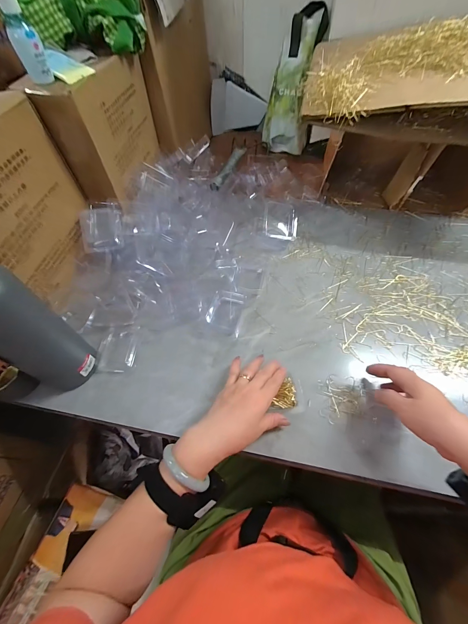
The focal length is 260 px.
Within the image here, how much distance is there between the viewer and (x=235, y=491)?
46.9 cm

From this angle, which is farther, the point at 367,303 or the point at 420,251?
the point at 420,251

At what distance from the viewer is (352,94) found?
45.6 cm

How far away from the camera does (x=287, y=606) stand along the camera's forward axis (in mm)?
212

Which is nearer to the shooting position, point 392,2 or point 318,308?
point 318,308

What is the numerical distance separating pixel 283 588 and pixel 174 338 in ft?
1.16

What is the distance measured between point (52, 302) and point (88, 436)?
1.182 feet

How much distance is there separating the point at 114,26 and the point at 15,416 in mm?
756

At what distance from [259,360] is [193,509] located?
0.710 ft

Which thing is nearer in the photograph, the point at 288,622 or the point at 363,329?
the point at 288,622

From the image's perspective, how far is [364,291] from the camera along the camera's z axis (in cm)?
52.5

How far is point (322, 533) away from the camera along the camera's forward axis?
0.37 meters

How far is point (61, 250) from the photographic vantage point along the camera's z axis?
0.51 metres

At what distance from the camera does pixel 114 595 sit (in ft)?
0.88

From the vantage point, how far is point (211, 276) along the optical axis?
54.0 cm

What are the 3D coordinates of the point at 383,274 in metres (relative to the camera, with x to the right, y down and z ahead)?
(0.313, -0.079, 0.549)

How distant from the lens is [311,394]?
1.337ft

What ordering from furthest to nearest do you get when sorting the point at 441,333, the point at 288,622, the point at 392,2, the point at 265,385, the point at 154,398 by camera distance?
1. the point at 392,2
2. the point at 441,333
3. the point at 154,398
4. the point at 265,385
5. the point at 288,622

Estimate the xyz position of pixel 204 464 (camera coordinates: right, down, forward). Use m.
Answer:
(-0.033, 0.175, 0.303)

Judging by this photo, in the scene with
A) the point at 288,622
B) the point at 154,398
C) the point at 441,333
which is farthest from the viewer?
the point at 441,333

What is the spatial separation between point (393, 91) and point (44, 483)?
3.576 ft

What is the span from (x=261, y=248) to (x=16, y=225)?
43.5 cm

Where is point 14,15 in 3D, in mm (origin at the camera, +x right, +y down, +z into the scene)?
(-301, -408, 374)
